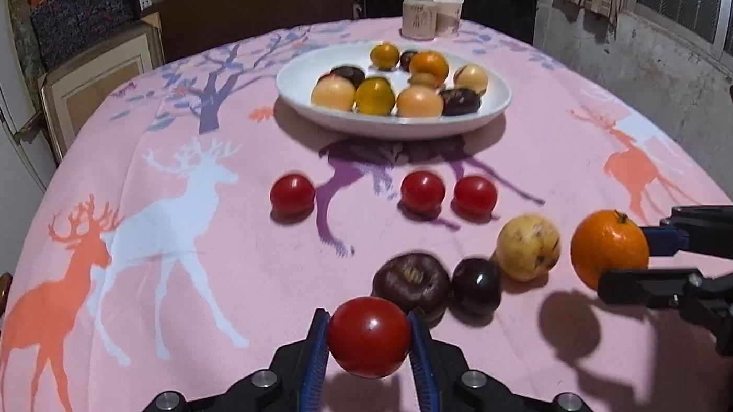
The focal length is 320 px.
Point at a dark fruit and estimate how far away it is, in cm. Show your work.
Pixel: (414, 278)
Edges: (380, 269), (448, 295)
Size in the image = sqrt((448 - 380)^2 + (295 - 269)^2) = 73 px
Real size: about 3.9 cm
Depth = focal length * real size / size in the image = 320 * 3.9 / 73 = 17.1 cm
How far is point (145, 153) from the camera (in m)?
0.275
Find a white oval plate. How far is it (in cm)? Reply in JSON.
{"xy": [300, 73], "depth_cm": 34.0}
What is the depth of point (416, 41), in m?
0.523
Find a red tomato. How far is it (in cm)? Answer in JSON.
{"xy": [367, 335], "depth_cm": 10.4}
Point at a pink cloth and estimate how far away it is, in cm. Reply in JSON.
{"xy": [234, 286], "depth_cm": 18.1}
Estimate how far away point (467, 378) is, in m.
0.076
